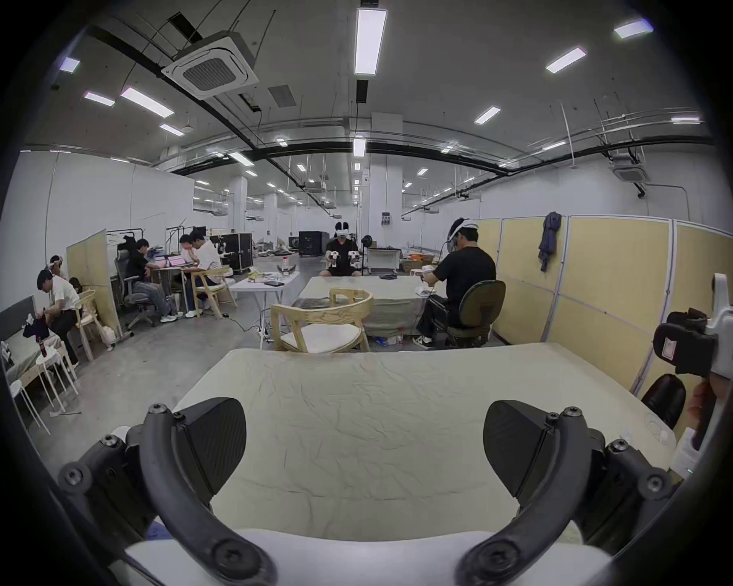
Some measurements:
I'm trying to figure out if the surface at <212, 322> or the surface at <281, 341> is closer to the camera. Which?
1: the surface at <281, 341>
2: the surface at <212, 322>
1
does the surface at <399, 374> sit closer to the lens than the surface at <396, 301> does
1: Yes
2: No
1
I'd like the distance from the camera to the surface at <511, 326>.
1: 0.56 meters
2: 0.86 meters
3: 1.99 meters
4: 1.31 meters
3
